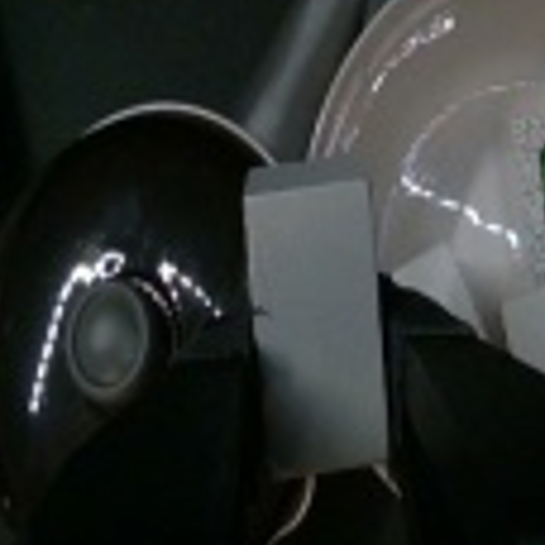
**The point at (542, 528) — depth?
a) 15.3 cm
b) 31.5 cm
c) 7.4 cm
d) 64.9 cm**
c) 7.4 cm

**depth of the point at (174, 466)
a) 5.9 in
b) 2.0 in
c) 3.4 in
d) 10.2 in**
c) 3.4 in

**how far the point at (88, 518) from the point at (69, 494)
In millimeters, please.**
5 mm

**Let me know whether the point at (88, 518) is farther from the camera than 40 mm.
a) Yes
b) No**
a) Yes

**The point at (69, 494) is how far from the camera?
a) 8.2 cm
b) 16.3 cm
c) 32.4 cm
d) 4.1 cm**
a) 8.2 cm

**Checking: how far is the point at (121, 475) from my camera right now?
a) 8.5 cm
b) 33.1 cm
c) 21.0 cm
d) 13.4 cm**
a) 8.5 cm

